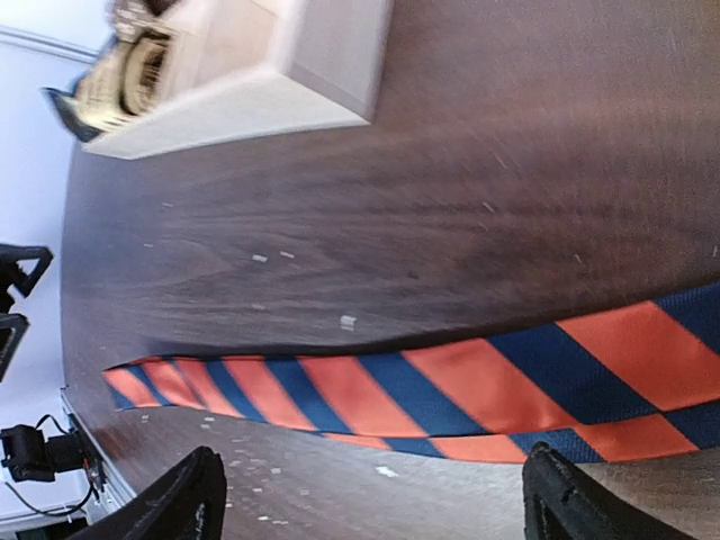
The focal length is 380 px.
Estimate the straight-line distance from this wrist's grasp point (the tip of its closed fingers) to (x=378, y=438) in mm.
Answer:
56

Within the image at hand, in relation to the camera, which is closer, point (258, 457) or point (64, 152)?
point (258, 457)

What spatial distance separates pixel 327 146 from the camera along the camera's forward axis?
174 millimetres

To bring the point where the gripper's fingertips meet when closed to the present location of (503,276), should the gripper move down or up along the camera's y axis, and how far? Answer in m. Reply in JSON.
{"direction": "up", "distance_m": 0.052}

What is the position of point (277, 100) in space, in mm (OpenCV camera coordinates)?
(-37, -70, 147)

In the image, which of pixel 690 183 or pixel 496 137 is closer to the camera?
pixel 690 183

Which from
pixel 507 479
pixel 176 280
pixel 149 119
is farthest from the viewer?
pixel 176 280

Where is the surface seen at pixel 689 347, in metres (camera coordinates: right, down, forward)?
(0.093, 0.023, 0.081)

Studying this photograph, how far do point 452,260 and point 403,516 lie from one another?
114mm

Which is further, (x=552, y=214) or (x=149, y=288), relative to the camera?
(x=149, y=288)

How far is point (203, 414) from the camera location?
235 millimetres

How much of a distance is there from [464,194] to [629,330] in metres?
0.07

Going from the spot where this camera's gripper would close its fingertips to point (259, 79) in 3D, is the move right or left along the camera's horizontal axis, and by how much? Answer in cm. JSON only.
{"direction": "left", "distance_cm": 4.1}

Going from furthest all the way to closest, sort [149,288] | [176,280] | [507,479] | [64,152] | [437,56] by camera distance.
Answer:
[64,152] → [149,288] → [176,280] → [437,56] → [507,479]

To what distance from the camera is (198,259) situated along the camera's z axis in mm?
238

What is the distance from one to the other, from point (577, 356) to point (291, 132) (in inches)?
6.56

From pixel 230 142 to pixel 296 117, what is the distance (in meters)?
0.08

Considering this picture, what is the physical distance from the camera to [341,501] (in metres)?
0.16

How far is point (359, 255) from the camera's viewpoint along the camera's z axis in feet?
0.53

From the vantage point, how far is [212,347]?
8.92 inches

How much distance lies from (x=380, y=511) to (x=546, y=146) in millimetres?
166

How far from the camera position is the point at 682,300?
8.5 cm

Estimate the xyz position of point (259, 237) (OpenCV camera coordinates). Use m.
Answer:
(-0.057, -0.016, 0.201)

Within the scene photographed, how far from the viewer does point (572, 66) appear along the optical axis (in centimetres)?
11.0

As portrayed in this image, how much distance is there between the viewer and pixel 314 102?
144 millimetres

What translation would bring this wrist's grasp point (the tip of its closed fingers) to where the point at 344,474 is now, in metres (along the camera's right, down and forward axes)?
(-0.012, 0.043, 0.071)

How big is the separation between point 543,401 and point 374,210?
98 mm
